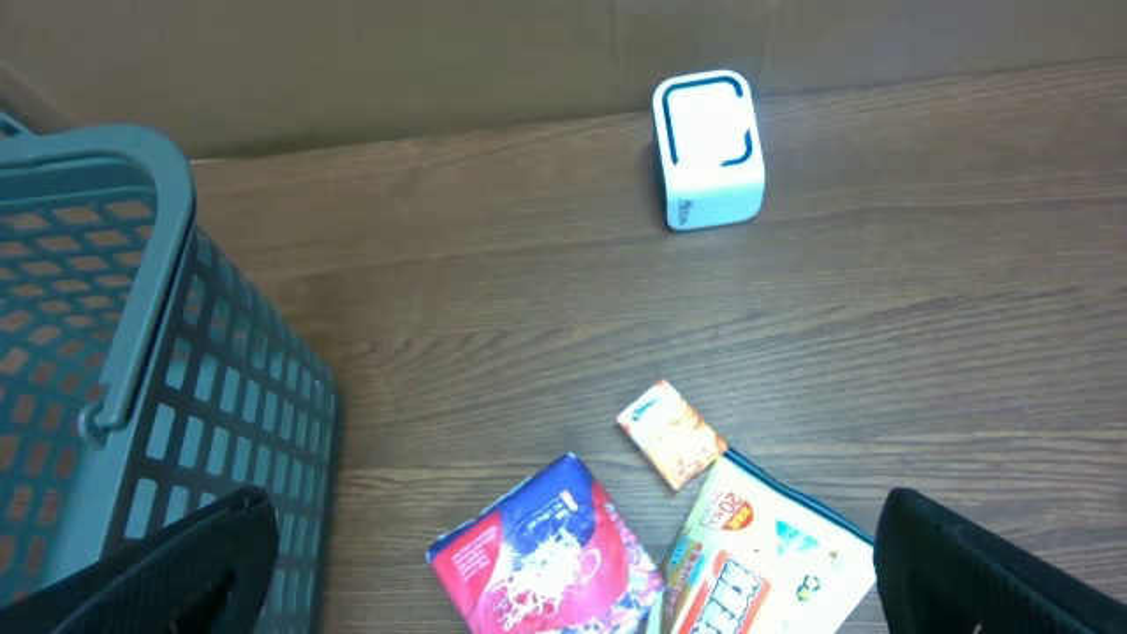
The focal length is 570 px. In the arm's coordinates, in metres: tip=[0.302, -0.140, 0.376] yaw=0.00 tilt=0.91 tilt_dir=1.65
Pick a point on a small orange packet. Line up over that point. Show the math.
Small orange packet: pixel (662, 423)
Going straight down, the gripper lands at: (605, 577)
Error right in the picture ≈ 0.047 m
Error up in the picture ≈ 0.114 m
Picture right, in the arm's axes = (cos(yaw), sin(yaw)) = (cos(0.00), sin(0.00)) = (1.000, 0.000)
Picture up, in the arm's axes = (-sin(yaw), cos(yaw)) = (0.000, 1.000)
Move = error right × picture right + error up × picture up = 0.047 × (1.000, 0.000) + 0.114 × (0.000, 1.000) = (0.047, 0.114) m
Goal = tip + move = (0.302, -0.140) + (0.047, 0.114) = (0.349, -0.026) m
Length of the move = √(0.047² + 0.114²) = 0.123 m
Lined up before moving (within 0.02 m)? 0.123 ≥ 0.02, so no
